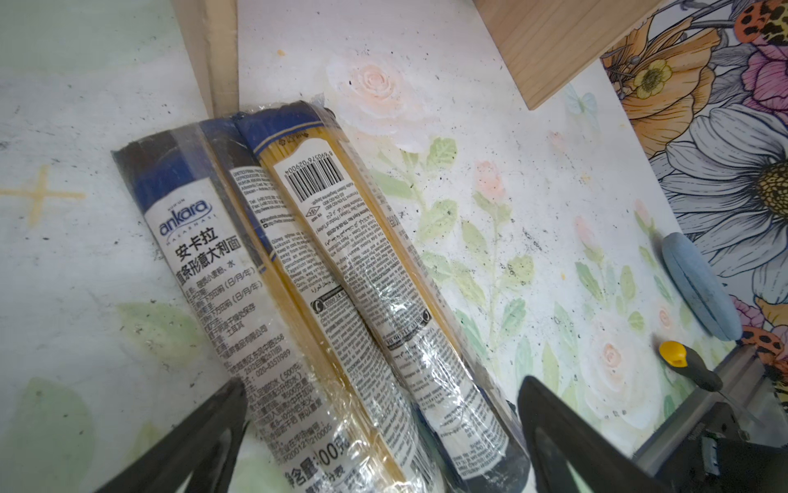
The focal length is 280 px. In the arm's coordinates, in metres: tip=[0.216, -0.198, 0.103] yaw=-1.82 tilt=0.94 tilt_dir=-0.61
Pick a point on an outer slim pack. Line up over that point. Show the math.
Outer slim pack: at (329, 408)
Spot straight below the gripper: (336, 386)
Gap right in the image ~ -0.002 m
Gap up in the image ~ -0.009 m
Image right, in the arm's axes = (cos(yaw), sin(yaw)) = (cos(-1.82), sin(-1.82)) = (-0.247, -0.969)
Image up, in the arm's axes = (-sin(yaw), cos(yaw)) = (0.969, -0.247)
Move = gap right * image right + gap up * image up = -0.002 * (-0.247, -0.969) + (-0.009) * (0.969, -0.247) = (-0.008, 0.004) m
Target = tip + move = (0.216, -0.198) + (-0.008, 0.004) = (0.208, -0.194) m
Length of the move = sqrt((-0.008)**2 + 0.004**2) = 0.009 m
Already lined up (within 0.02 m)? 0.009 < 0.02, so yes
